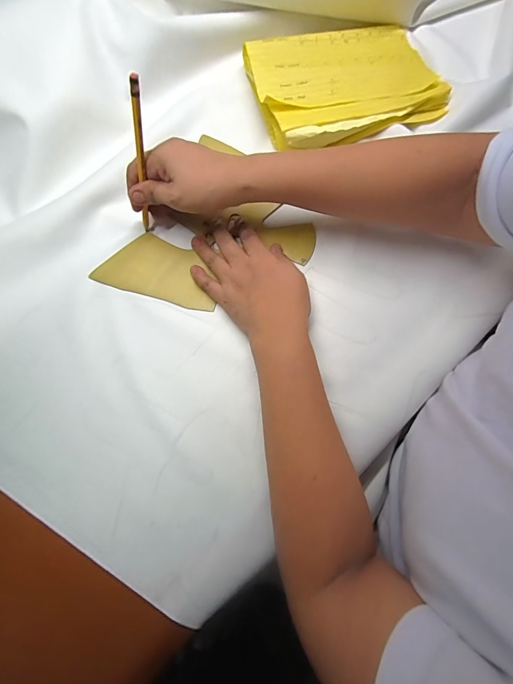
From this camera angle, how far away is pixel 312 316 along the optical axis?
0.369 m

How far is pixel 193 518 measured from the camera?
12.34 inches

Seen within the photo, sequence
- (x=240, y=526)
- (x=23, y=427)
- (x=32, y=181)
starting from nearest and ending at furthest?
(x=240, y=526), (x=23, y=427), (x=32, y=181)

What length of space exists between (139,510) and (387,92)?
539mm

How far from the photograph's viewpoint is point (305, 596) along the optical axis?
0.242 m

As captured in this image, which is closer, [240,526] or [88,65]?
[240,526]

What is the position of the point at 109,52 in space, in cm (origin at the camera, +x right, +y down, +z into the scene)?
(-17.5, -34.6, 41.2)

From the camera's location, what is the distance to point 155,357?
0.365 metres

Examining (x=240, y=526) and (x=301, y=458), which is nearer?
(x=301, y=458)

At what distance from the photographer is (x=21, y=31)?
0.376 meters

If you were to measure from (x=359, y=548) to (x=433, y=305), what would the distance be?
0.805 ft

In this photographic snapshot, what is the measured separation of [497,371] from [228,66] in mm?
495

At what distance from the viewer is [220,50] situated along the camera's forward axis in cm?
45.4

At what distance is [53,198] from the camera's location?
40.6cm

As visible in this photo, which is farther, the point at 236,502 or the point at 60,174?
the point at 60,174

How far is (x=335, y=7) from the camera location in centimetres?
44.7

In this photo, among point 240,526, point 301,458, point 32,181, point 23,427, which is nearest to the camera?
point 301,458

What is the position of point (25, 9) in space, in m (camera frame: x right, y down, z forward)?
(-0.255, -0.368, 0.381)

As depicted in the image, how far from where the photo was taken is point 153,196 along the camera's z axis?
1.138 feet

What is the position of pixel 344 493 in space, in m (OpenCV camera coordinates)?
(0.070, 0.120, 0.273)

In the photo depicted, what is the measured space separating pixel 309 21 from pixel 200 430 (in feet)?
1.783

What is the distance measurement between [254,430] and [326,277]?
0.184 m

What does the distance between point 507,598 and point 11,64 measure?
60.6 cm
